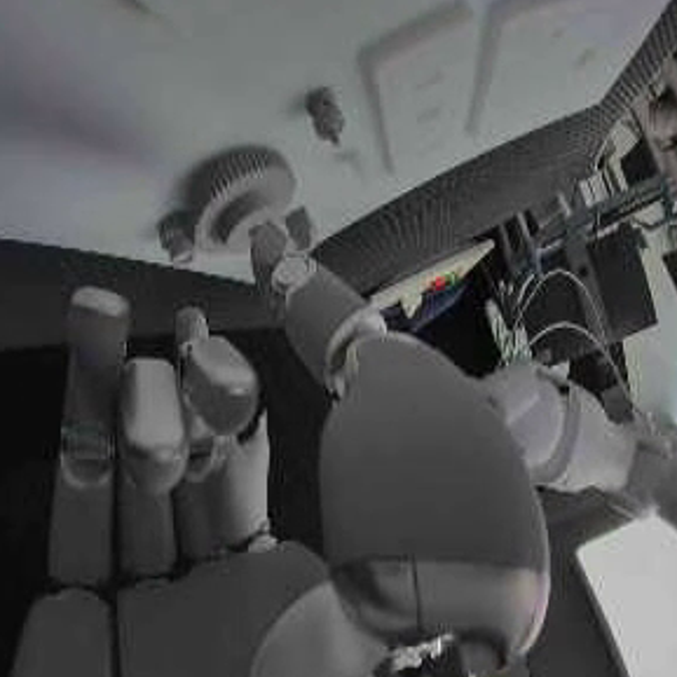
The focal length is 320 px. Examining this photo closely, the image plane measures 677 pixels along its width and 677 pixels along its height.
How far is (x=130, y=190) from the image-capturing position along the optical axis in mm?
117

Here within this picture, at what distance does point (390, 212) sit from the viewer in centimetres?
31.7

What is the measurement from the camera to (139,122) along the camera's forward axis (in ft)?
0.30

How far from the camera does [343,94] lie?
0.438 ft

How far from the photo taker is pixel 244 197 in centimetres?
14.3

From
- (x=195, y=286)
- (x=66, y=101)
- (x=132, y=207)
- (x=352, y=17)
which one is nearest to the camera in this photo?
(x=66, y=101)

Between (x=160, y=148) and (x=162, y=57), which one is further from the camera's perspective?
(x=160, y=148)

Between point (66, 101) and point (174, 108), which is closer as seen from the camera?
point (66, 101)

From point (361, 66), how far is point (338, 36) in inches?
0.88

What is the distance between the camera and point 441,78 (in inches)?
5.44

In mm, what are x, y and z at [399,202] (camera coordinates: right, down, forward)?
(63, -108, 305)

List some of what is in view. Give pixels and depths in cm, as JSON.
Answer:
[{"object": "gear", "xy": [240, 190], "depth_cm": 14.0}]

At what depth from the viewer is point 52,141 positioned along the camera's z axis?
71 millimetres

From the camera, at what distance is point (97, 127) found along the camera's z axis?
0.08 metres

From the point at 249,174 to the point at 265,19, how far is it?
60 millimetres

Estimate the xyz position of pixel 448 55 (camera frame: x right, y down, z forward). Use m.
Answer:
(0.055, -0.104, 0.123)

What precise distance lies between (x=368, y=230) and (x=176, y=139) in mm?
256

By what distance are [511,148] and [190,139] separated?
298 mm
